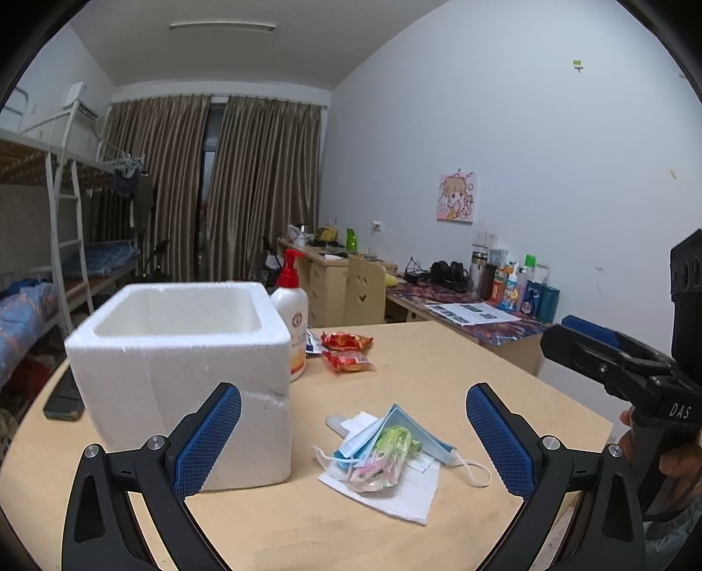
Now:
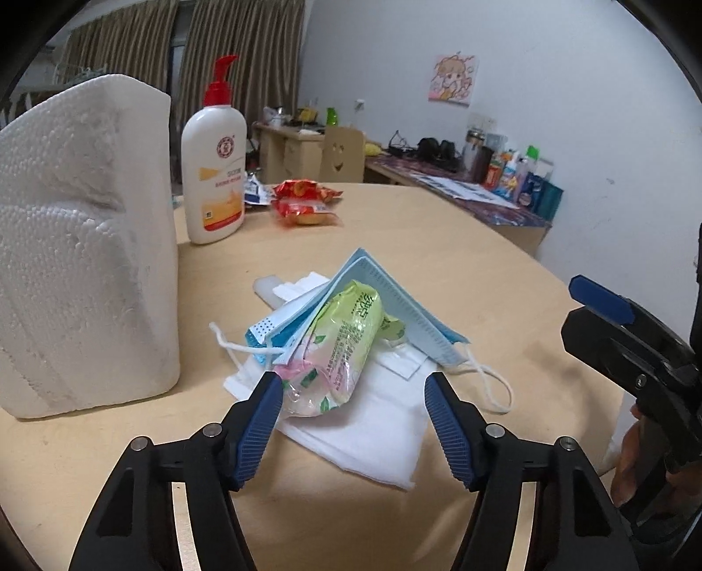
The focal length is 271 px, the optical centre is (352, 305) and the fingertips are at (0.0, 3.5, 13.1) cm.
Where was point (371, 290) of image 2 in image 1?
[406, 429]
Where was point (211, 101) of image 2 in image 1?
[285, 284]
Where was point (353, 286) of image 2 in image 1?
[397, 428]
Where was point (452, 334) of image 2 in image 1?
[448, 446]
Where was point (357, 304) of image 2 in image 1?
[399, 437]
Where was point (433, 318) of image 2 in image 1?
[437, 439]
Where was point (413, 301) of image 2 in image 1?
[425, 431]
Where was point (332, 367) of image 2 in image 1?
[387, 467]
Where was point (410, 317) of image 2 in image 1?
[424, 440]
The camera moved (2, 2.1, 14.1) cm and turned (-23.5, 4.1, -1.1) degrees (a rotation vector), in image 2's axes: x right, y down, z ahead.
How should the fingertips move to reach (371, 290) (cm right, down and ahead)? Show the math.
Same point in image 1: (406, 429)
Lens distortion: too large to triangulate
Estimated depth ≈ 13.6 cm
Right of the camera = (x − centre x) × depth / focal length = (371 − 352) × 13.6 / 271 = 1.0 cm
Down from the camera = (y − centre y) × depth / focal length = (290 − 305) × 13.6 / 271 = -0.8 cm
From the fingertips = (right, down, depth) − fingertips = (1.0, -0.8, 13.6) − (0.0, 3.5, 13.1) = (1.0, -4.3, 0.5) cm
Would the fingertips close on that exact spot? no
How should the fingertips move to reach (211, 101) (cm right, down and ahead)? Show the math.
Same point in image 1: (285, 284)
Lens distortion: too large to triangulate
Estimated depth ≈ 17.4 cm
Right of the camera ≈ -13.3 cm
Down from the camera ≈ -19.2 cm
From the fingertips = (right, down, depth) − fingertips = (-13.3, -19.2, 17.4) − (0.0, 3.5, 13.1) = (-13.3, -22.7, 4.3) cm
Would the fingertips close on that exact spot? no
